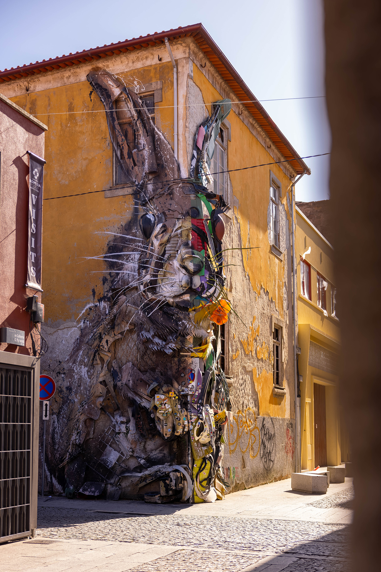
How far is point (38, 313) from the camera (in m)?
8.41
